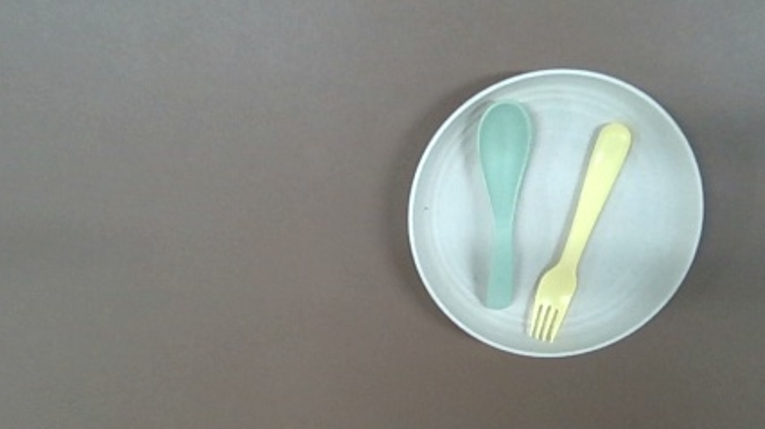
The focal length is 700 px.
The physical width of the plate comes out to 0.199 metres.
